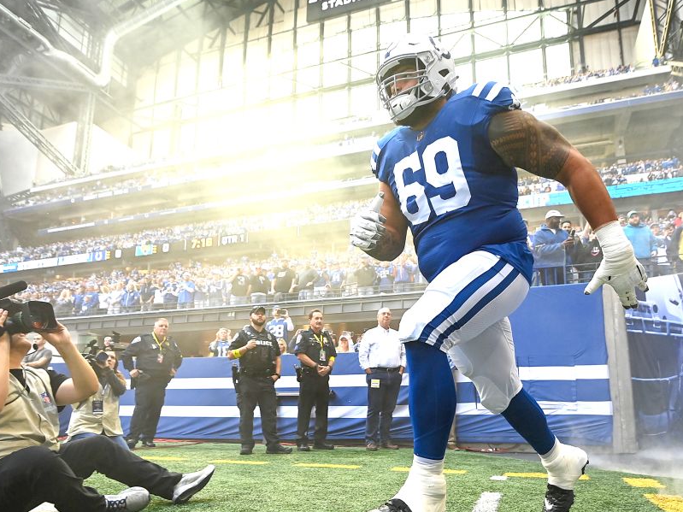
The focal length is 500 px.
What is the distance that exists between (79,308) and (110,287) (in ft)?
0.63

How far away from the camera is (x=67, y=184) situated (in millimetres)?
2933

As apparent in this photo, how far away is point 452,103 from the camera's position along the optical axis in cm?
118

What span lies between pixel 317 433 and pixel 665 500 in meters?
2.15

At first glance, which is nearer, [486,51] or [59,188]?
[486,51]

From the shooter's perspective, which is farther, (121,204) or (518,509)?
(121,204)

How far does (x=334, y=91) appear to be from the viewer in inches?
101

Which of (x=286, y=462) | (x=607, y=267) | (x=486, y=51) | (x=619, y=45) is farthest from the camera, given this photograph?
(x=286, y=462)

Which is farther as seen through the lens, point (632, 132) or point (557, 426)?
point (557, 426)

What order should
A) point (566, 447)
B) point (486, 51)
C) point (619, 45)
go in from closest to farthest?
point (566, 447) → point (619, 45) → point (486, 51)

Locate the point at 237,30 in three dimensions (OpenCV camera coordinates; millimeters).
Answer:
(-513, -1141, 2650)

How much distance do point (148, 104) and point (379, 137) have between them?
4.07ft

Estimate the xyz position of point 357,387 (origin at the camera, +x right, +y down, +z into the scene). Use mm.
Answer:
(124, 919, 3437)

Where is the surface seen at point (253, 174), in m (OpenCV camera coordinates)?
(-0.46, -0.43, 2.78)

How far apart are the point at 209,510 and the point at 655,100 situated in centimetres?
249

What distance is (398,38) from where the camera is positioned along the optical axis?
130 centimetres

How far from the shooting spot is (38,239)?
116 inches

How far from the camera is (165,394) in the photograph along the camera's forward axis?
3.19m

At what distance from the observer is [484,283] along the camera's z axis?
1040 millimetres

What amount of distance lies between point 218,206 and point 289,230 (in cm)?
42

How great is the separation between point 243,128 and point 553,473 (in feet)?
7.30

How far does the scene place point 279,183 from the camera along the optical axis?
9.01 ft

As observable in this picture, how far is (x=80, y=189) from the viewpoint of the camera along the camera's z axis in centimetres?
296
